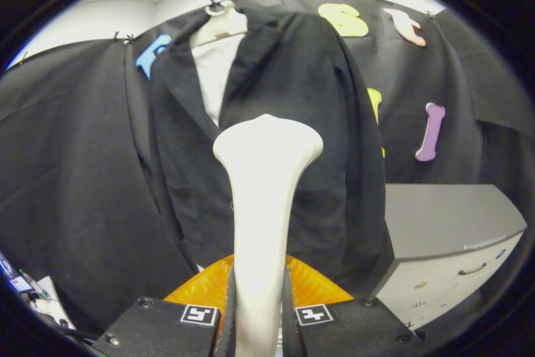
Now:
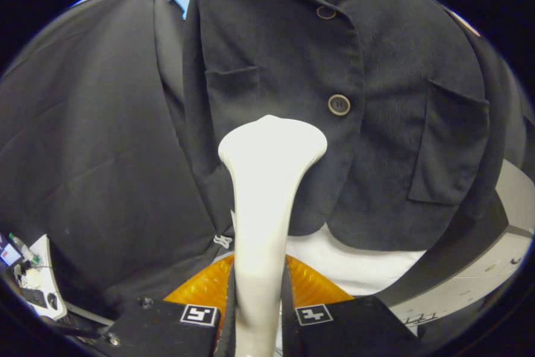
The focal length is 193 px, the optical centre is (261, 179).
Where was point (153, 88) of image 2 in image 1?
[131, 164]
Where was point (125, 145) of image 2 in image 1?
[113, 211]
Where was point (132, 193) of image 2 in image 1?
[122, 249]
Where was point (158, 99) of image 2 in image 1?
[135, 173]
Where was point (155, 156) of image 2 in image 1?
[137, 221]
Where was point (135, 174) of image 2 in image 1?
[123, 235]
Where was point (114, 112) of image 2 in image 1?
[103, 184]
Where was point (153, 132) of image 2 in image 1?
[134, 201]
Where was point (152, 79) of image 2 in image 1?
[129, 156]
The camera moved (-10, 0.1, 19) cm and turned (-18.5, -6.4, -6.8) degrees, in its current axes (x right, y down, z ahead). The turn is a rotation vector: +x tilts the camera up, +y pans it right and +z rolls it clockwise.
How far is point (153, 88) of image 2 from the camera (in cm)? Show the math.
Match in image 1: (131, 164)
Lens distortion: too large to triangulate
Depth by eye ≈ 60.3 cm
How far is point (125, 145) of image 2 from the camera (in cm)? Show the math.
Match in image 1: (113, 211)
Lens distortion: too large to triangulate
Depth by eye ≈ 58.4 cm
